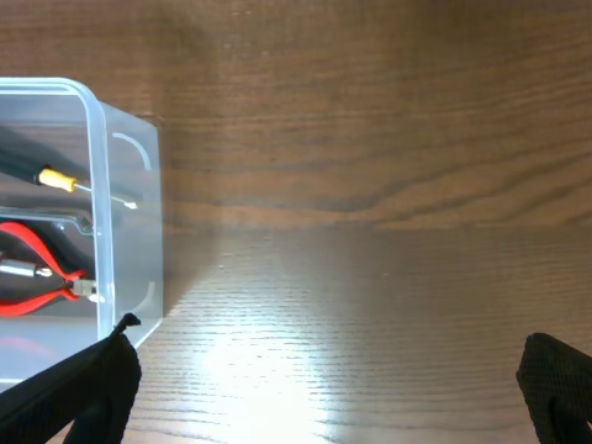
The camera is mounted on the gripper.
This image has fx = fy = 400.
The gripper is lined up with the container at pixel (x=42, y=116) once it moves 226 millimetres left and 16 millimetres up.
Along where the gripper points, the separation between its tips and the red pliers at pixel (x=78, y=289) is 192 millimetres.
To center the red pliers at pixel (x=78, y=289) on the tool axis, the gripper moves 199 millimetres left and 111 millimetres down.
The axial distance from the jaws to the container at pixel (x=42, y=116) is 246 millimetres.
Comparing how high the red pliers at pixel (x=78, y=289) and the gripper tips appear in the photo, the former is higher.
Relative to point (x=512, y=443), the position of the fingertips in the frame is higher.
